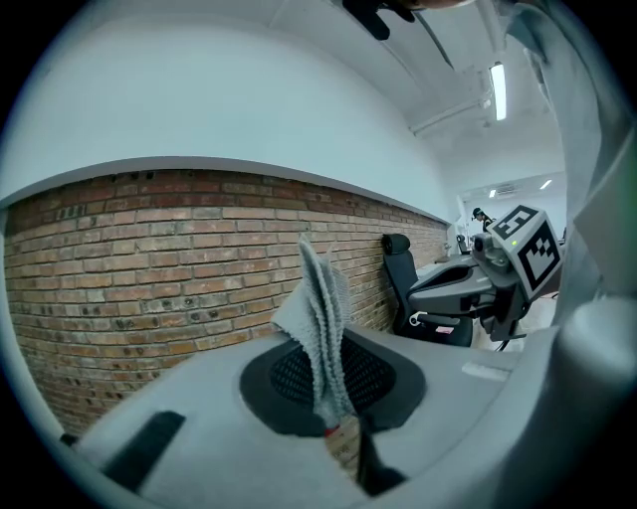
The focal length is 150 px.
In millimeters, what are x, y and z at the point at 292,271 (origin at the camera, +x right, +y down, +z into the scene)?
(-144, 96, 721)

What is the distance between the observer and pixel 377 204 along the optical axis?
3.863ft

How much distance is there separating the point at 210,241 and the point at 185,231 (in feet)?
0.361

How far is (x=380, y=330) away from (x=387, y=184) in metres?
1.176

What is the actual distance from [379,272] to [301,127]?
3.608ft

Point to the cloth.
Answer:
(321, 328)

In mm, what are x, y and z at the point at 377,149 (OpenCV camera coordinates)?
(458, -844, 1050)

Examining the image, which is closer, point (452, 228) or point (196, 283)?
point (196, 283)

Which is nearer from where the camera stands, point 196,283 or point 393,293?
point 196,283

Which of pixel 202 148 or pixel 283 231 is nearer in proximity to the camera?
pixel 202 148

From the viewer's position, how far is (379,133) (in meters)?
1.125

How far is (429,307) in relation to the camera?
0.154m

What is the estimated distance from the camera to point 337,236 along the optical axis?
0.906 meters

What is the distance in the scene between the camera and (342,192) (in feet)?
3.138

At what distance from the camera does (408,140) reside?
1578mm

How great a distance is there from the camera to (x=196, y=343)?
0.449 m

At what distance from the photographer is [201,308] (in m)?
0.483

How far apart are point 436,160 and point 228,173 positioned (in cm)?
385.9
